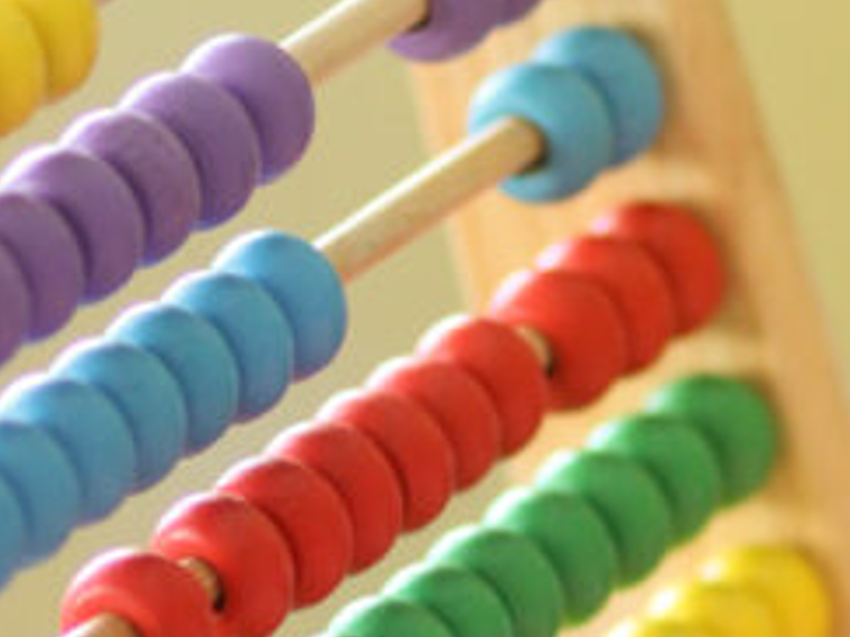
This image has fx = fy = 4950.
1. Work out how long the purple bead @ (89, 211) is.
0.7 inches
